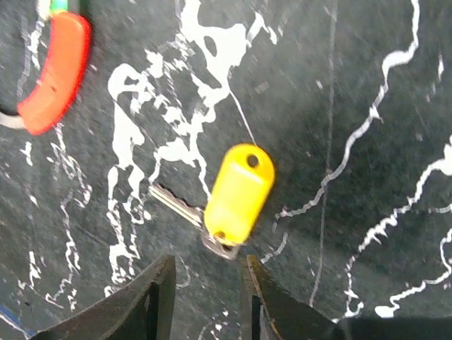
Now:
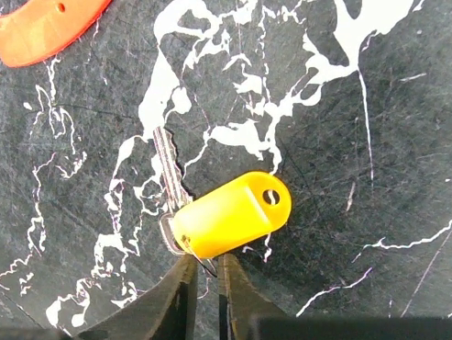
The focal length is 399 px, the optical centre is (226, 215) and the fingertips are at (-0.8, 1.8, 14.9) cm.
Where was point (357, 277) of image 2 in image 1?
[280, 243]
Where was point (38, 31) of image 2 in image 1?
[45, 107]
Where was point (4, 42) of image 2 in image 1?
[28, 119]
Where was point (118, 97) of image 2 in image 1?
[100, 141]
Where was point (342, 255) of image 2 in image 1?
[264, 227]
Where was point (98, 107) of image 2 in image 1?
[90, 150]
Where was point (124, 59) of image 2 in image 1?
[98, 114]
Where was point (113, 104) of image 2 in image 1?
[98, 146]
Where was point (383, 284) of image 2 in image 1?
[298, 245]
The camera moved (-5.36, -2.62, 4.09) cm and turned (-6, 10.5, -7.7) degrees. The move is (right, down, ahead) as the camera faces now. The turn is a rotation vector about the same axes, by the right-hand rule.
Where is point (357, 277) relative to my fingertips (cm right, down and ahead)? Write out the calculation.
Match in image 1: (280, 243)
Lens distortion: small
Corrected for the turn = (280, 243) rotated by (6, -10.5, 7.7) degrees = (205, 203)
Shift in x = 205 − 357 = -152 px
Pixels from centre = 205 − 226 = -21 px
Depth = (focal length × move right − pixels from centre × move ahead) ÷ shift = (399 × (-5.36) − (-21) × 4.09) ÷ (-152) = (-2138.64 − (-85.89)) ÷ (-152) = -2052.75 ÷ (-152) = 13.5 cm
Right of the camera = (x − centre x) × depth ÷ focal length = (357 − 226) × 13.5 ÷ 399 = 4.4 cm
Down from the camera = (y − centre y) × depth ÷ focal length = (277 − 215) × 13.5 ÷ 399 = 2.1 cm
Offset = (right, down, depth) − fingertips = (4.4, 2.1, 13.5) − (-0.8, 1.8, 14.9) = (5.2, 0.3, -1.4) cm
Between the fingers? no
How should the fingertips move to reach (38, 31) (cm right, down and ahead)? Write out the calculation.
Match in image 1: (45, 107)
Lens distortion: small
Corrected for the turn = (45, 107) rotated by (6, -10.5, 7.7) degrees = (-40, 13)
Shift in x = -40 − 38 = -78 px
Pixels from centre = -40 − 226 = -266 px
Depth = (focal length × move right − pixels from centre × move ahead) ÷ shift = (399 × (-5.36) − (-266) × 4.09) ÷ (-78) = (-2138.64 − (-1087.94)) ÷ (-78) = -1050.7 ÷ (-78) = 13.5 cm
Right of the camera = (x − centre x) × depth ÷ focal length = (38 − 226) × 13.5 ÷ 399 = -6.4 cm
Down from the camera = (y − centre y) × depth ÷ focal length = (31 − 215) × 13.5 ÷ 399 = -6.2 cm
Offset = (right, down, depth) − fingertips = (-6.4, -6.2, 13.5) − (-0.8, 1.8, 14.9) = (-5.6, -8.0, -1.4) cm
Between the fingers? no
